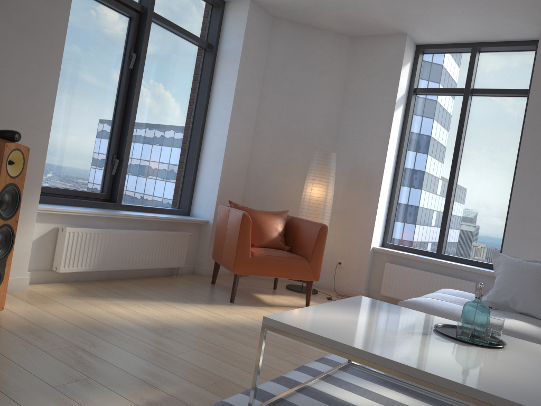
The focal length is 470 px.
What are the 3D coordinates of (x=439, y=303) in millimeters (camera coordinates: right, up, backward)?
(1153, -684, -3201)

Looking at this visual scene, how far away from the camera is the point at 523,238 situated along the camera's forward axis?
4.42m

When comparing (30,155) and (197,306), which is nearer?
(30,155)

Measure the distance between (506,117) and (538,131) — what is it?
63cm

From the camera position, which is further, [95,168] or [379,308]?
[95,168]

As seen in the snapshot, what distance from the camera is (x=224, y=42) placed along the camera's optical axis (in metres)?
5.12

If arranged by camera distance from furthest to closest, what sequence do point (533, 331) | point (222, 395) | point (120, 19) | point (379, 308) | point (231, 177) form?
point (231, 177) → point (120, 19) → point (533, 331) → point (379, 308) → point (222, 395)

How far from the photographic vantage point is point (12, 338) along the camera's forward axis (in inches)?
96.8

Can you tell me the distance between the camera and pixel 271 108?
212 inches

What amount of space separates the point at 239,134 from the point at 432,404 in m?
3.45

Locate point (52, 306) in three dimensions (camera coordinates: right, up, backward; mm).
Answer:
(-1450, -685, -3109)

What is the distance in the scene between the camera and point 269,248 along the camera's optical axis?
442 cm

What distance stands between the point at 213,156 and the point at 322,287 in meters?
1.98

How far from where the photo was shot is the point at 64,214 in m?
3.72

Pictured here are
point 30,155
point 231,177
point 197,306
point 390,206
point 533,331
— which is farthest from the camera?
point 390,206

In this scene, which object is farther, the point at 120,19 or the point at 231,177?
the point at 231,177

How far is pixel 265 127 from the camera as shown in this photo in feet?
17.7

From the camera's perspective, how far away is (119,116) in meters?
4.33

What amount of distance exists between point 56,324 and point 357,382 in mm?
1783

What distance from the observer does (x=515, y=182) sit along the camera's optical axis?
4490 millimetres

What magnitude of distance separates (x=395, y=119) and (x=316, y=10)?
4.84 ft

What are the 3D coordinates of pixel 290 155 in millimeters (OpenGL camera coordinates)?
(237, 558, -5466)

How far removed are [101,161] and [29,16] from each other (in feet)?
4.77
